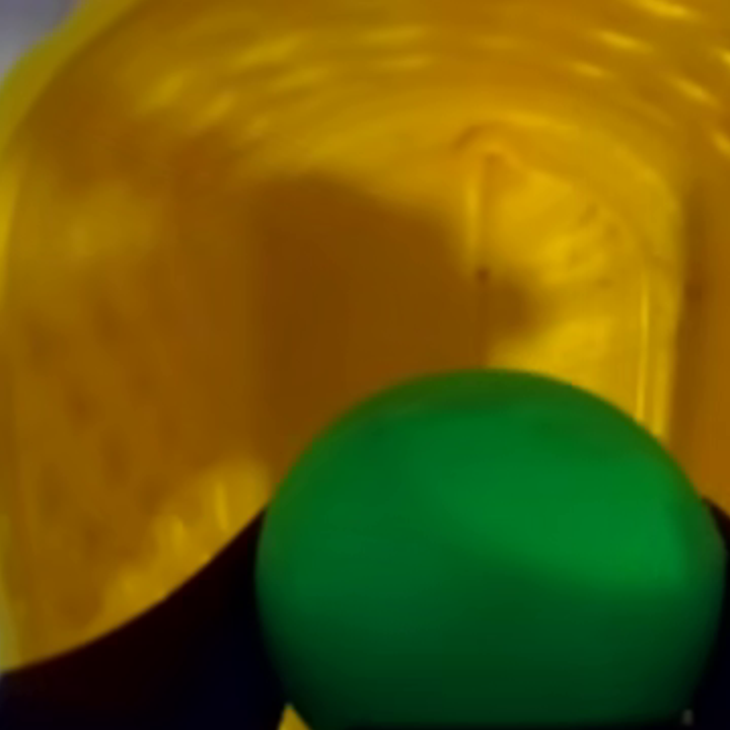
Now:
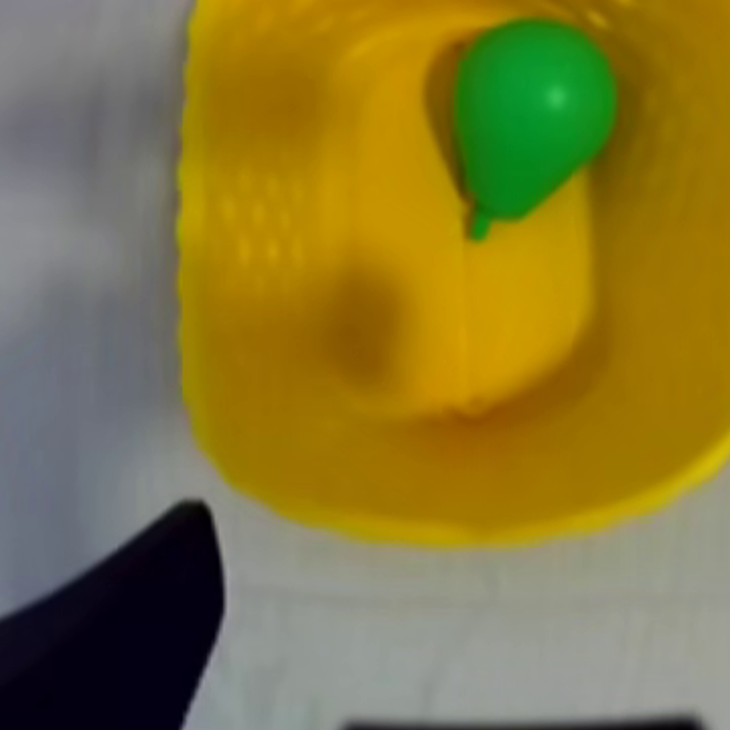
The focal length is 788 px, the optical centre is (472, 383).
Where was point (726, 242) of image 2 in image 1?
out of view
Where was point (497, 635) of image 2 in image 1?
out of view
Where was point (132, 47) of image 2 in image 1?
out of view
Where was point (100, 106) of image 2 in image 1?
out of view
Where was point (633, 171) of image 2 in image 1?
out of view
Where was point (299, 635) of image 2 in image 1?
out of view
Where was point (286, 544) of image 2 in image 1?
out of view
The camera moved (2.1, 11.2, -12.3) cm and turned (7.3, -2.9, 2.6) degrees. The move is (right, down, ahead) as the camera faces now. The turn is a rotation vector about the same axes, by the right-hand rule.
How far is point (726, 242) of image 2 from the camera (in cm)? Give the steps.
In image 1: out of view, so can't triangulate
Depth by eye ≈ 26.4 cm
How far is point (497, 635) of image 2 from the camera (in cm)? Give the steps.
In image 1: out of view, so can't triangulate
Depth by eye ≈ 36.8 cm
